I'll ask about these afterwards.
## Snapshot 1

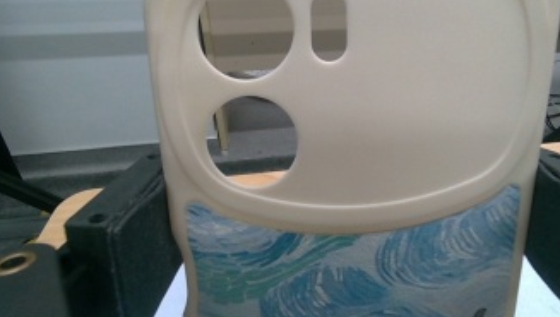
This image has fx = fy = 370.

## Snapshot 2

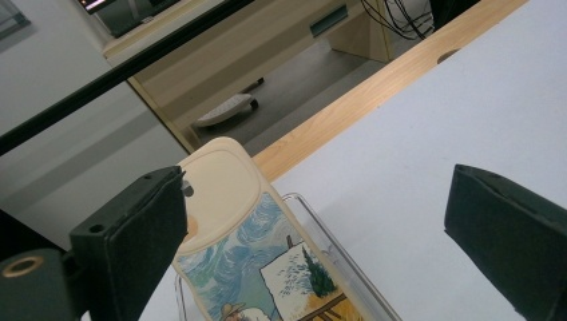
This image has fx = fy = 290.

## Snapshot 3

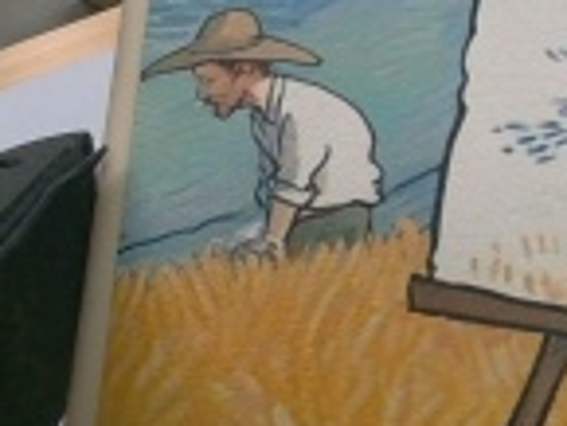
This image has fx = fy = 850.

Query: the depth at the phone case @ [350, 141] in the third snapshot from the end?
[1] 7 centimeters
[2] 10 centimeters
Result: 1
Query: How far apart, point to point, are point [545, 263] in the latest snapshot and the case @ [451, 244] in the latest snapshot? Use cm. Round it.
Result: 1 centimeter.
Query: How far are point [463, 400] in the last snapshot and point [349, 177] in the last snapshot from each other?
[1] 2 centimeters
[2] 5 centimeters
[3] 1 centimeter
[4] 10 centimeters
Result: 1
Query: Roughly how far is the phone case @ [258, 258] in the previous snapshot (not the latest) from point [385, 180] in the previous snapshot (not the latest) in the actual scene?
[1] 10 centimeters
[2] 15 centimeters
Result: 2
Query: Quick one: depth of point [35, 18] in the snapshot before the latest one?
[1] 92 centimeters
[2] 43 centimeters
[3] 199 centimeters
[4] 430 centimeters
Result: 1
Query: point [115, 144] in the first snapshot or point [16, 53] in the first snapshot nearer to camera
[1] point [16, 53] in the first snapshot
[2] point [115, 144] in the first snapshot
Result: 1
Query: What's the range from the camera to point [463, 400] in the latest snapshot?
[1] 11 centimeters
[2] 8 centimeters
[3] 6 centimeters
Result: 2
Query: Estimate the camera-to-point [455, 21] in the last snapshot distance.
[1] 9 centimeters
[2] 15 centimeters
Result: 1
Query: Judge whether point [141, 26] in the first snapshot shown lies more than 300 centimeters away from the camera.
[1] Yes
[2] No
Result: 2
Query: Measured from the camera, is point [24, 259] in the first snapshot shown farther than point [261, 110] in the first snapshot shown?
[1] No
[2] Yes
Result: 1
